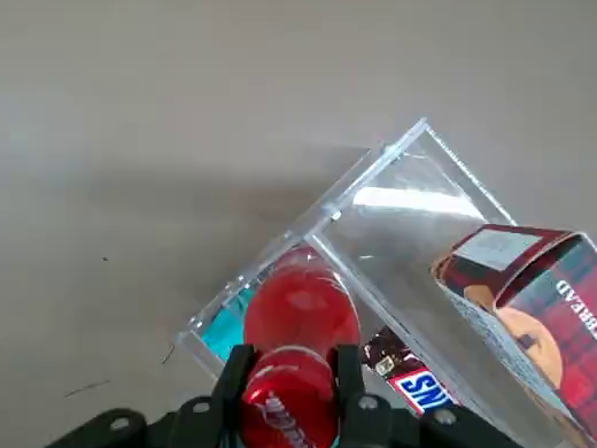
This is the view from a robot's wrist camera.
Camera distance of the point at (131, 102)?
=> 37.7 cm
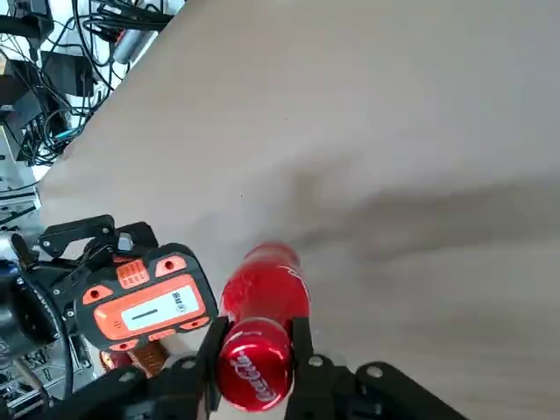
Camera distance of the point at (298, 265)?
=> 21.7 cm
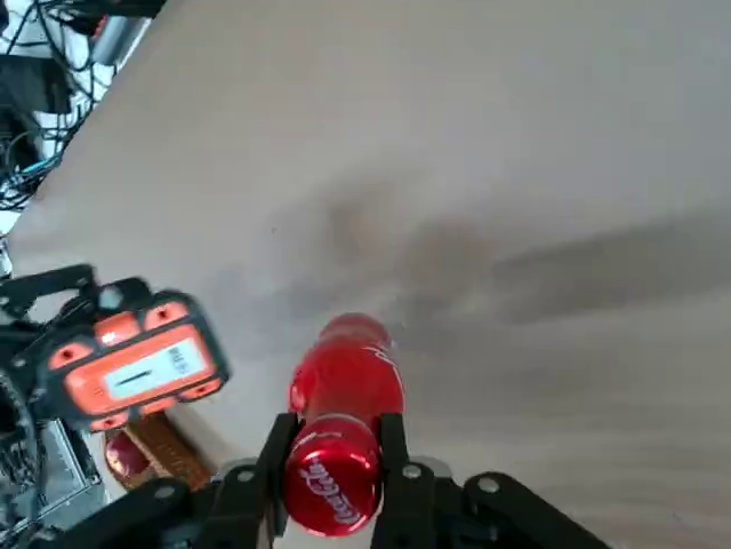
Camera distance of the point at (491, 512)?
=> 9.4 cm
